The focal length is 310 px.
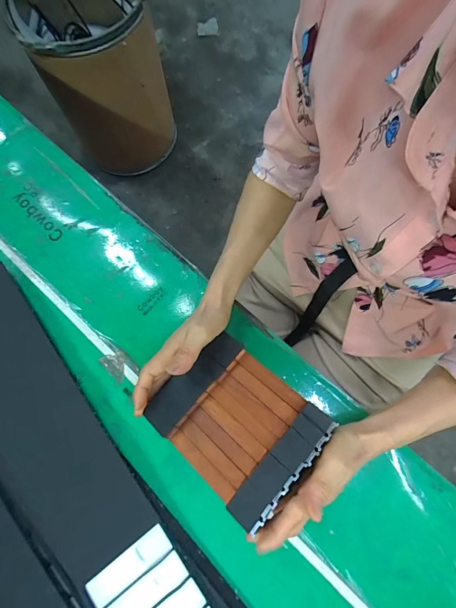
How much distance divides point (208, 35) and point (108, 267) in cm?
164.1

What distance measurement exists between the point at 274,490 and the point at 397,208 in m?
0.249

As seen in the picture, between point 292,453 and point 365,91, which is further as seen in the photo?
point 292,453

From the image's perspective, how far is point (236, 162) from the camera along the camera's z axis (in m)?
1.261

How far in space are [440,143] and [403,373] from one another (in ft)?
1.299

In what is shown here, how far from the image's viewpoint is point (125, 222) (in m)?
0.446

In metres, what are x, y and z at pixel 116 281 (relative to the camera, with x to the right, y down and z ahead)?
(-0.146, -0.029, 0.414)

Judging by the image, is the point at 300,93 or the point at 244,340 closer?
the point at 300,93

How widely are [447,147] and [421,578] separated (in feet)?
1.326

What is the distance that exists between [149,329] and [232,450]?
179 mm

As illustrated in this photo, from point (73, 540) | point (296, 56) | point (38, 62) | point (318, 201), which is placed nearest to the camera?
point (296, 56)

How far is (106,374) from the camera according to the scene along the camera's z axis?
0.382 metres

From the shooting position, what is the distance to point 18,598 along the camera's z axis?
0.308 meters

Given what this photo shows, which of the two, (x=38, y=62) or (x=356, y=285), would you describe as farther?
(x=38, y=62)

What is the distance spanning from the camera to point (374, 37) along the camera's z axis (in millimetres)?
179

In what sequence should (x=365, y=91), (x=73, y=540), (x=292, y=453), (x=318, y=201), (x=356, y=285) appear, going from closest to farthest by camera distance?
(x=365, y=91), (x=292, y=453), (x=73, y=540), (x=356, y=285), (x=318, y=201)

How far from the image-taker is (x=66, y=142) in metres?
1.347

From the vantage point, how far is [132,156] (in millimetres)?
1325

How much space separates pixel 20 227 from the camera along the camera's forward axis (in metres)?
0.445

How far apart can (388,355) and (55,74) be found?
1.059 metres

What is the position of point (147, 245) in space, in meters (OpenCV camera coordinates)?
(-0.110, -0.079, 0.430)

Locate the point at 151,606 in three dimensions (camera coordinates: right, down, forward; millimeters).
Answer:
(-73, 290, 296)

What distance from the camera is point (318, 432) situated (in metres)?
0.285
